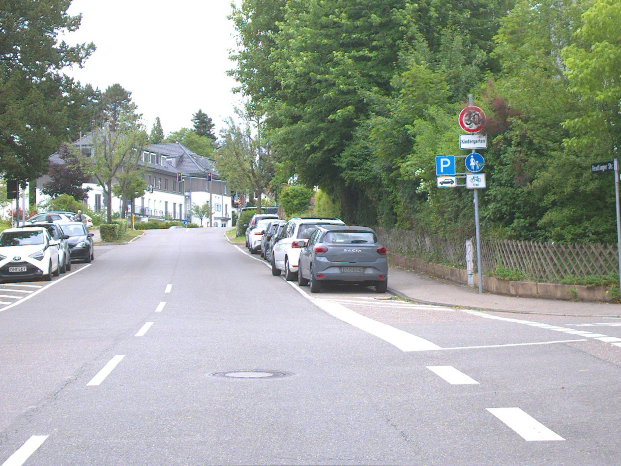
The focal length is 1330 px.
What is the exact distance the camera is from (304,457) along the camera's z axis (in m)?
8.30

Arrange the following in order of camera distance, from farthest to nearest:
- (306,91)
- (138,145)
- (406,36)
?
1. (138,145)
2. (306,91)
3. (406,36)

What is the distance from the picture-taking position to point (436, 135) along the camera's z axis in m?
32.6

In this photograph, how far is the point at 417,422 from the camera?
383 inches

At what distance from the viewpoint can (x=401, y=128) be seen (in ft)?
122

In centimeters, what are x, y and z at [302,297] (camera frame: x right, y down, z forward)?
(-18, 138, 2875)

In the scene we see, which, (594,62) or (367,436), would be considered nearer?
(367,436)

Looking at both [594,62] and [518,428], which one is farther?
[594,62]

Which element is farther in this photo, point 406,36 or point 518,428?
point 406,36

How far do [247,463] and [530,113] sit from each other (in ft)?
72.0

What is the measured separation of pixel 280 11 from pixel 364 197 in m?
8.70

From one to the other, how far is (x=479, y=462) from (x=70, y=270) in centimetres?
3126

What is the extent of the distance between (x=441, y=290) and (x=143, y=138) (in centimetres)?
4534

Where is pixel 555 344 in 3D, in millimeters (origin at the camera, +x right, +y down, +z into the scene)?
(2819, 1275, 15361)

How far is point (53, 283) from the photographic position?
33.8 metres

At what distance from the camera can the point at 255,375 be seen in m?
13.0

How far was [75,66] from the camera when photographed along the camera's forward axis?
44847 mm

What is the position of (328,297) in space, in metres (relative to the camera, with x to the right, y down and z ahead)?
(0.38, 1.39, 28.84)

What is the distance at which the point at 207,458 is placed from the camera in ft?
27.5

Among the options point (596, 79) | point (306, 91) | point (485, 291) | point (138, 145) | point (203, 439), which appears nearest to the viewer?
point (203, 439)

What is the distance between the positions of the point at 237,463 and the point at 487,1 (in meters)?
37.0

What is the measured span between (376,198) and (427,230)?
414 inches

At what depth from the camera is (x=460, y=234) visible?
32.7 metres
